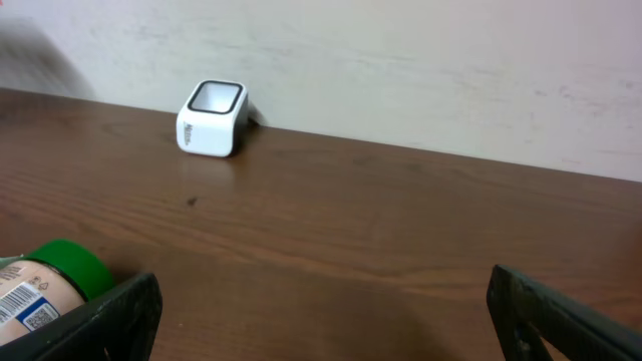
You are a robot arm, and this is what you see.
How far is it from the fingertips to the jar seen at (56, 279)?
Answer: Looks like 21.2 cm.
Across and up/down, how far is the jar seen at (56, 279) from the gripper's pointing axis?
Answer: Shift 17.3 cm left and 7.8 cm down.
